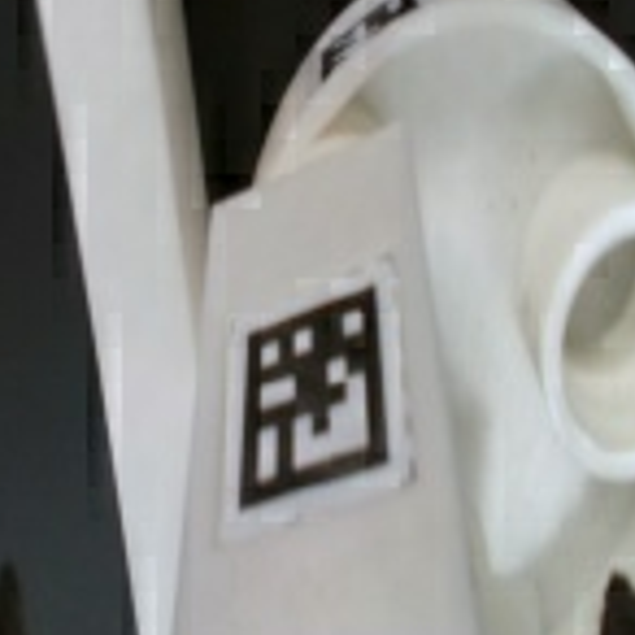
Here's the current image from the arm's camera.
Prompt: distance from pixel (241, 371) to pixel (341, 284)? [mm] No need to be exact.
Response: 17 millimeters

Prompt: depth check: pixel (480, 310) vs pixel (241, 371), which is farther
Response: pixel (480, 310)

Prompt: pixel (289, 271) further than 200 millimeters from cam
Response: no

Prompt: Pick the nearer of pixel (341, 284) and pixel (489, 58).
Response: pixel (341, 284)

